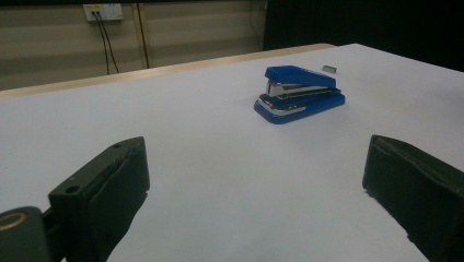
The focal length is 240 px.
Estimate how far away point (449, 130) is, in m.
0.301
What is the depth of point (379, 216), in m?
0.191
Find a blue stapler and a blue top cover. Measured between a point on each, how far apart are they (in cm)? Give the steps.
Blue stapler: pixel (302, 94), depth ≈ 31.3 cm
Blue top cover: pixel (286, 73), depth ≈ 28.6 cm
Difference across the image ≈ 3.5 cm
Depth difference = 31.3 - 28.6 = 2.7 cm
Total distance = √(difference across the image² + depth difference²) = √(3.5² + 2.7²) = 4.4 cm
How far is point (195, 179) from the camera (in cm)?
21.7
